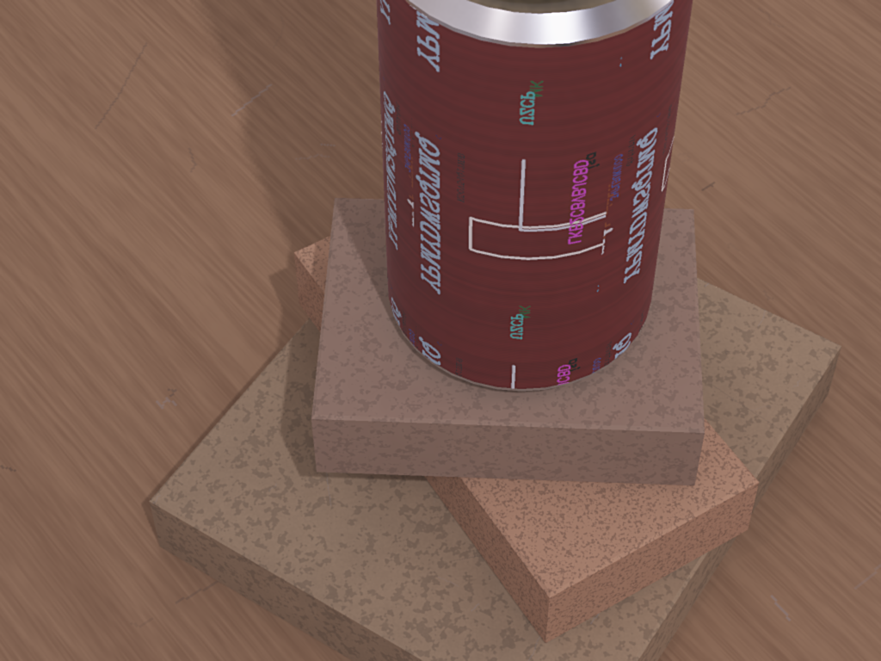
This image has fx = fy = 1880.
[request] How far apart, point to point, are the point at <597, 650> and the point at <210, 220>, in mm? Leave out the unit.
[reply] 199
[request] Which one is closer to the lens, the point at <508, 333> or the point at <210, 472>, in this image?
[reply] point at <508, 333>
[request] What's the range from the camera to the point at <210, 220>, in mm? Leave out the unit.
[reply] 588
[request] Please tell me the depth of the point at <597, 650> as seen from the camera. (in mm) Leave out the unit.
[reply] 468
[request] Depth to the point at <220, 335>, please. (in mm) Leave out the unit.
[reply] 560
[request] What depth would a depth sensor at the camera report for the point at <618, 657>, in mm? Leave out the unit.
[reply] 467
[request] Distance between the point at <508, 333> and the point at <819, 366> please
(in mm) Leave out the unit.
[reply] 126
